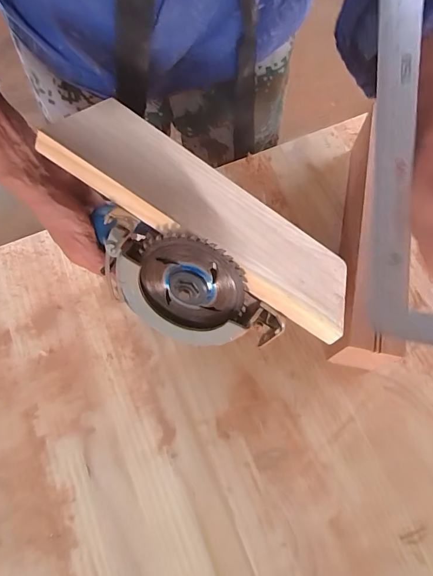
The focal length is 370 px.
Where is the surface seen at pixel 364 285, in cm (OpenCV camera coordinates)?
(15.2, -0.2, 38.4)

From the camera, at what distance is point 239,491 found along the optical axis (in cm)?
40.0

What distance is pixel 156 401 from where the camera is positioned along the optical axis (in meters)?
0.43

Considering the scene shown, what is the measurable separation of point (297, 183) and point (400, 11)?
0.34 meters

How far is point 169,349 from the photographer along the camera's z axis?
452mm

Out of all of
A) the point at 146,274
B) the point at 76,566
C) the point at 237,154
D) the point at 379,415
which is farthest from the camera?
the point at 237,154

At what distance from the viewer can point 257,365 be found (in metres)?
0.44

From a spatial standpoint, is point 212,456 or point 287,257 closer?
point 287,257

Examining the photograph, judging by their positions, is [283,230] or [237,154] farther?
[237,154]

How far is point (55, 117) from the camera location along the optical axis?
51.0 centimetres

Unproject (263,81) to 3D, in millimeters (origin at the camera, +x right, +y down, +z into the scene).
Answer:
(61, -268, 482)

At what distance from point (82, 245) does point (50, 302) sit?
13.9 cm

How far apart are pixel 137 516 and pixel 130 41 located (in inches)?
18.39

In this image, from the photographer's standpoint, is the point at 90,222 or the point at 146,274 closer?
the point at 146,274

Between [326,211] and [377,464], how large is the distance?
1.037 ft

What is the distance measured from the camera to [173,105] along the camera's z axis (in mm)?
499

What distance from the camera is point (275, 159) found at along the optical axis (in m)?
0.54

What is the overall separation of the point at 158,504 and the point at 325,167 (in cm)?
48.0

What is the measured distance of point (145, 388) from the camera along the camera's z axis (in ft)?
1.43

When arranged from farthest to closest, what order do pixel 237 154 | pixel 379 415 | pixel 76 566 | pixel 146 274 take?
pixel 237 154
pixel 379 415
pixel 76 566
pixel 146 274

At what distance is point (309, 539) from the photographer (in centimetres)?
38.2

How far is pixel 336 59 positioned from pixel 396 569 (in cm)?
151.9

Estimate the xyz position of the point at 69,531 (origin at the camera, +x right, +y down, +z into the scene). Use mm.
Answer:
(-150, 249, 383)
